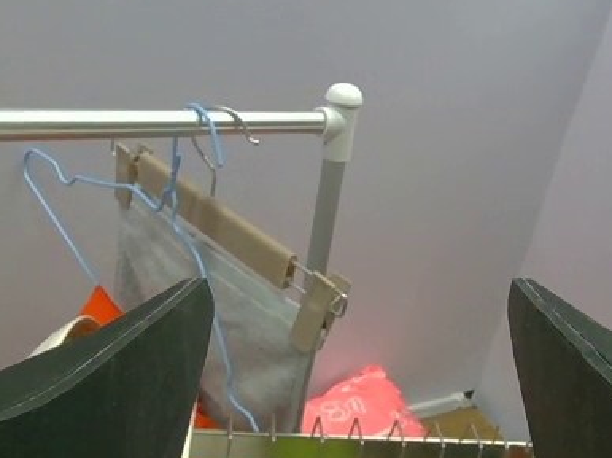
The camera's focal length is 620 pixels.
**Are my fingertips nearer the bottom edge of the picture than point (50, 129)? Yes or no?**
yes

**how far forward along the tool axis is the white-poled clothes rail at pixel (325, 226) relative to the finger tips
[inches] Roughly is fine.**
11 in

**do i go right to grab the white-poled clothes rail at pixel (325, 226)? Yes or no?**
no

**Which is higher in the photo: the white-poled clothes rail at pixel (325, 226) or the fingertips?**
the white-poled clothes rail at pixel (325, 226)

